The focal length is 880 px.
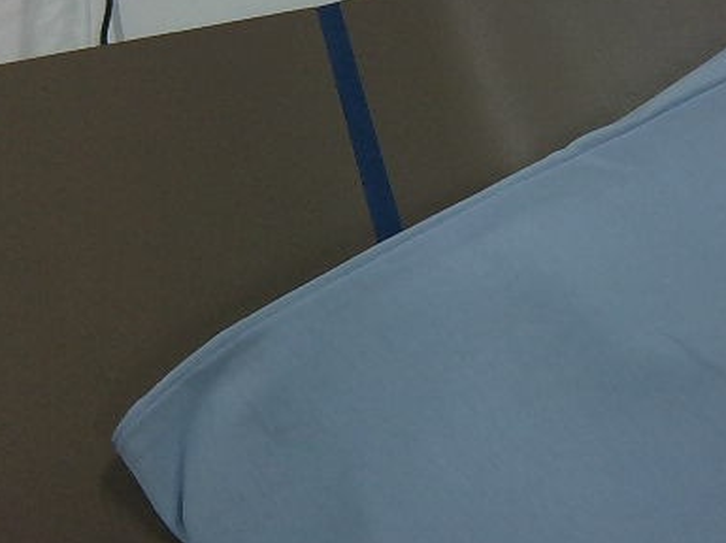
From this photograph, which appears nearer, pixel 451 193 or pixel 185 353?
pixel 185 353

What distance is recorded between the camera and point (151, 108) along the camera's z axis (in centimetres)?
35.8

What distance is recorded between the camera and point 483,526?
0.889 feet

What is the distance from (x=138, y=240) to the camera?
12.97 inches

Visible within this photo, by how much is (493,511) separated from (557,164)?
0.432ft

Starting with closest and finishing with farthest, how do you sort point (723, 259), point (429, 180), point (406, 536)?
point (406, 536) < point (723, 259) < point (429, 180)

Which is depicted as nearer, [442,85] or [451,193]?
[451,193]

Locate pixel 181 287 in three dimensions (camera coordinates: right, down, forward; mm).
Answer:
(-64, 5, 319)

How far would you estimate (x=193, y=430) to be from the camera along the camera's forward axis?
293mm

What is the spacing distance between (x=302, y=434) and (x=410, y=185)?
102mm

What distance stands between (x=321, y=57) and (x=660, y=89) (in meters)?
0.141

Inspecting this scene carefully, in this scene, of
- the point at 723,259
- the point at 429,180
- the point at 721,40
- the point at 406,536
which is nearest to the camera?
the point at 406,536

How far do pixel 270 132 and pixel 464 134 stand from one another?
7.7 cm

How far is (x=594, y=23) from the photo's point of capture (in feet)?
1.191

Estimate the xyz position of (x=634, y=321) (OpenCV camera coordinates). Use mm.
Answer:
(94, 17, 298)

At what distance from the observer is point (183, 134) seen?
1.150 feet

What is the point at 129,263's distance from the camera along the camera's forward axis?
32.6cm

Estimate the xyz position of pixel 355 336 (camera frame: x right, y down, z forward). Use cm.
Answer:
(-0.2, 2.2, 30.4)

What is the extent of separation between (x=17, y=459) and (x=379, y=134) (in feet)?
0.555

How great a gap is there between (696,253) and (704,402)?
0.056m

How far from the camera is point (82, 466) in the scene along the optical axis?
0.292 m

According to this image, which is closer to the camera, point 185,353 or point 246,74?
point 185,353

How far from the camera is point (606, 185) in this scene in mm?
324
